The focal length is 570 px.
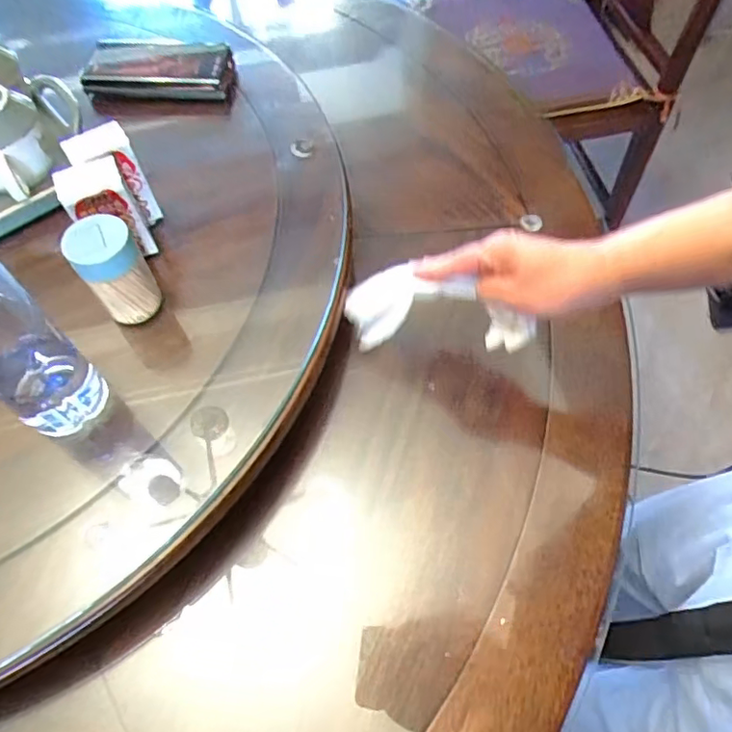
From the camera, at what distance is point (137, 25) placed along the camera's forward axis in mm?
739

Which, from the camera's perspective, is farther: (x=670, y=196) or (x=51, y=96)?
(x=670, y=196)

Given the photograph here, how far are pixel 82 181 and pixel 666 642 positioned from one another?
571 millimetres

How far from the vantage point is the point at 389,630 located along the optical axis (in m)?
0.440

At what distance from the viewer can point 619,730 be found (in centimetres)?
53.9

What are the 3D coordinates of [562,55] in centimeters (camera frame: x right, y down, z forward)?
(43.1, -68.0, 124.2)

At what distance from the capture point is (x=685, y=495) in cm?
58.9

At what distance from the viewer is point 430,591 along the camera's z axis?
0.454 metres

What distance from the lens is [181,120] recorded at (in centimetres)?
65.2

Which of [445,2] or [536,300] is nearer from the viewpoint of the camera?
[536,300]

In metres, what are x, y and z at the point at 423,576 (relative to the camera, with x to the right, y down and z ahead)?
(0.046, 0.171, 0.460)

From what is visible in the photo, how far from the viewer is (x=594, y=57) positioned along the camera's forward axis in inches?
48.02

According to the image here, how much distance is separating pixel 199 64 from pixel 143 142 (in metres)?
0.113

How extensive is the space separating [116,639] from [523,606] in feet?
1.040

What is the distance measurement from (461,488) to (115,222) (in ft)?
1.172

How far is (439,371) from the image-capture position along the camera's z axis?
0.610 meters

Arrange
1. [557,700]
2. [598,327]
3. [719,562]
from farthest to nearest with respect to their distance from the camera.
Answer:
[598,327], [719,562], [557,700]

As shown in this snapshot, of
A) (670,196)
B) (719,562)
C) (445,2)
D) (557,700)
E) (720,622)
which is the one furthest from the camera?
(670,196)

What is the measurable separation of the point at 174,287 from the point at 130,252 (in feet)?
0.380

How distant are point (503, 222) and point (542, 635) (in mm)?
430

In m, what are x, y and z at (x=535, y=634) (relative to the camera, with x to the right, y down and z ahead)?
(0.131, 0.208, 0.439)

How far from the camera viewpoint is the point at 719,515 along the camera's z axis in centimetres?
51.9

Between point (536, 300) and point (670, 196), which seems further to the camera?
point (670, 196)
